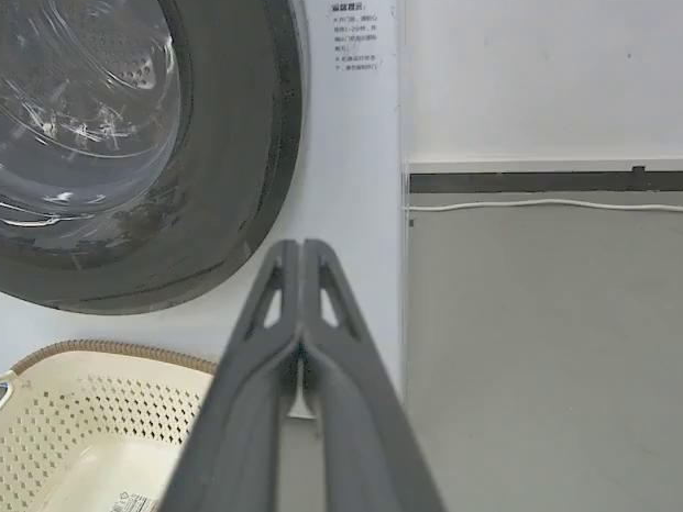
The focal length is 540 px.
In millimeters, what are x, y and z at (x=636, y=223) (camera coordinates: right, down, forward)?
(491, -56, 946)

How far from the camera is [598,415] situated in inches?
26.59

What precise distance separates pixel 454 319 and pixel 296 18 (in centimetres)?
57.6

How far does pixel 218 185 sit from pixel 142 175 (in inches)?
4.29

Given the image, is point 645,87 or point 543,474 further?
point 645,87

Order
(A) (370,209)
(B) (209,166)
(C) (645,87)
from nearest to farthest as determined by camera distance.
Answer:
1. (B) (209,166)
2. (A) (370,209)
3. (C) (645,87)

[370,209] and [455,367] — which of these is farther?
[455,367]

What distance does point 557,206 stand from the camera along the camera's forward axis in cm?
100.6

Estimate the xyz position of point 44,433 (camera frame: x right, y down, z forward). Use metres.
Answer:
(-0.351, 0.211, 0.612)

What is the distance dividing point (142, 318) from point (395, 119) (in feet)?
1.17

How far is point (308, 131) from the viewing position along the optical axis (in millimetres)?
411

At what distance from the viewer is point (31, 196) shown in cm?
50.3

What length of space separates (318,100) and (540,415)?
1.607 ft

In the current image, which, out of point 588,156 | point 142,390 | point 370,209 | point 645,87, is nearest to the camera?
point 370,209

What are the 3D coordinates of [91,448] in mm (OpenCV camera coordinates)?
(-313, 242, 657)

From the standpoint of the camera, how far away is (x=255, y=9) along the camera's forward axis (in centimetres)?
31.4

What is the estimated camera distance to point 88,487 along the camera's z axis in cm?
62.4

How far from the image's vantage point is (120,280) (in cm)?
48.4

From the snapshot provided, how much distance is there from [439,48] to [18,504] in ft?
2.87

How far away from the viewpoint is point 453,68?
91.3cm

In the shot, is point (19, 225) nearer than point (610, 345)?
Yes

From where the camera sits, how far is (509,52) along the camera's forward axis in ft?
2.92

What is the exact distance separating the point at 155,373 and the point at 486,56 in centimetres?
71.0
